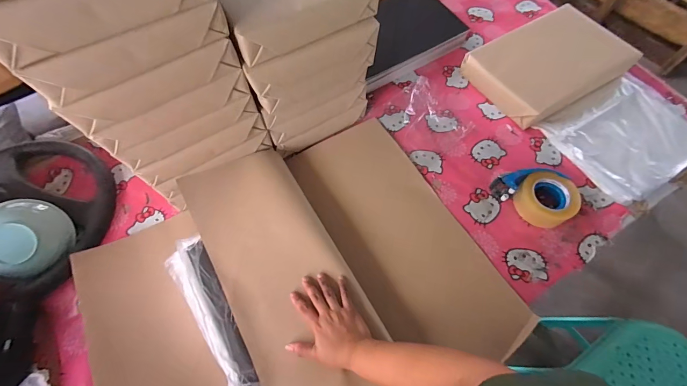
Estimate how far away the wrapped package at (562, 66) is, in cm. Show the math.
Opposite edges: (460, 69), (641, 53)
Actual size ≈ 50.6 cm
Apparent size = √((641 − 460)² + (69 − 53)²) = 182 px
Focal length ≈ 330 px
Depth = focal length × actual size / apparent size = 330 × 50.6 / 182 = 91.7 cm
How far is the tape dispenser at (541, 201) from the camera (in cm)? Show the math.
Opposite edges: (491, 192), (579, 192)
Actual size ≈ 20.3 cm
Apparent size = 579 − 491 = 88 px
Depth = focal length × actual size / apparent size = 330 × 20.3 / 88 = 76.1 cm
